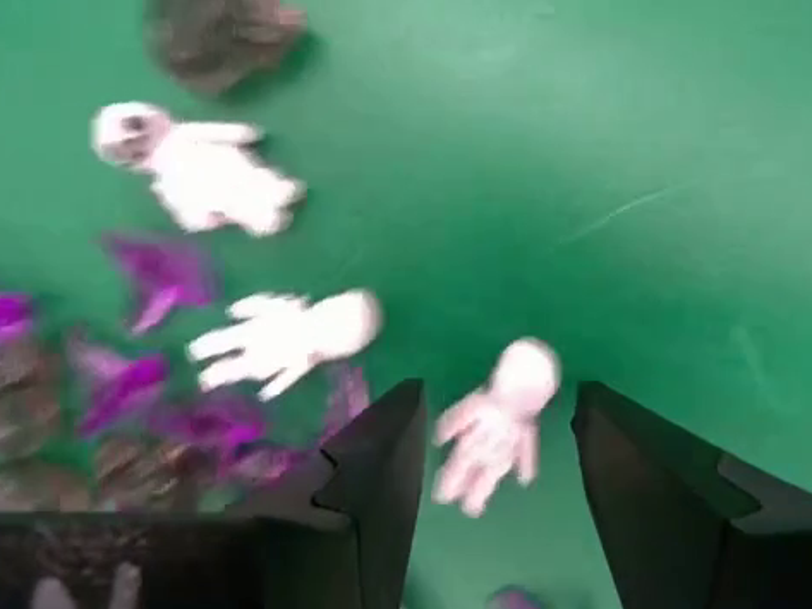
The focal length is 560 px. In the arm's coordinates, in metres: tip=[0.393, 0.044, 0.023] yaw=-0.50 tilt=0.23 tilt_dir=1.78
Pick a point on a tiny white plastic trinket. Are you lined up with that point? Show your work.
Tiny white plastic trinket: pixel (490, 422)
Going straight down, the gripper lands at: (498, 399)
Offset right in the image ~ -0.002 m
Offset up in the image ~ -0.005 m
Image right, in the arm's axes = (cos(yaw), sin(yaw)) = (cos(-0.50), sin(-0.50)) = (0.878, -0.479)
Image up, in the arm's axes = (-sin(yaw), cos(yaw)) = (0.479, 0.878)
Move = offset right * image right + offset up * image up = -0.002 * (0.878, -0.479) + (-0.005) * (0.479, 0.878) = (-0.004, -0.003) m
Target = tip + move = (0.393, 0.044) + (-0.004, -0.003) = (0.389, 0.041) m
Distance to move = sqrt((-0.004)**2 + (-0.003)**2) = 0.005 m
Lined up (within 0.02 m)? 0.005 < 0.02, so yes
